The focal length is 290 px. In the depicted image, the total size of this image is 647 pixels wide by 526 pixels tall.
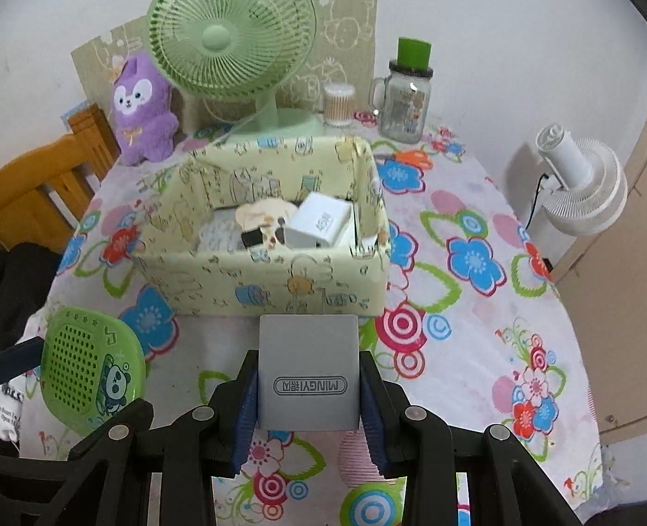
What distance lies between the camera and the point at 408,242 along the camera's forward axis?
0.33 metres

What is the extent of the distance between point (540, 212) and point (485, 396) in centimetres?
63.7

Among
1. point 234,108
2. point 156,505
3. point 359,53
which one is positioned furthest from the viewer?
point 234,108

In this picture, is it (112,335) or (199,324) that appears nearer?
(112,335)

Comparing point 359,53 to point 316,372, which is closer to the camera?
point 316,372

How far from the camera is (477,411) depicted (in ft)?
0.69

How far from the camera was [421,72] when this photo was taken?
35.9cm

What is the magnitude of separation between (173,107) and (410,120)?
1.526 feet

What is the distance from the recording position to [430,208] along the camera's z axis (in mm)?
363

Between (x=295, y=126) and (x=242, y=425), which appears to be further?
(x=295, y=126)

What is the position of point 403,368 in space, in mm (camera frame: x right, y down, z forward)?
(73, 94, 238)

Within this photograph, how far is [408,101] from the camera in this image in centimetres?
40.0

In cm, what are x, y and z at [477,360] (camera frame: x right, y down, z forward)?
(15.2, 9.2, 23.9)

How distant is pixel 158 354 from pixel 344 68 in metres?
0.57

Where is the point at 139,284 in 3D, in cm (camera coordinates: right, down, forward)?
(-22.0, 2.2, 29.1)

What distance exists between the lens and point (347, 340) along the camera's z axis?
0.351ft

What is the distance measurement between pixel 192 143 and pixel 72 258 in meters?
0.31

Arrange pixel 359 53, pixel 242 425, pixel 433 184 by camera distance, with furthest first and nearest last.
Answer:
pixel 359 53 > pixel 433 184 > pixel 242 425

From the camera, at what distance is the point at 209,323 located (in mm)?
264

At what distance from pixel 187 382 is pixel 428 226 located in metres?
0.33

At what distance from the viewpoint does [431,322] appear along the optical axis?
0.868 feet

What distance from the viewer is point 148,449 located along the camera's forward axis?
0.06m

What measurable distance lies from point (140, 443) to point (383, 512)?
209mm
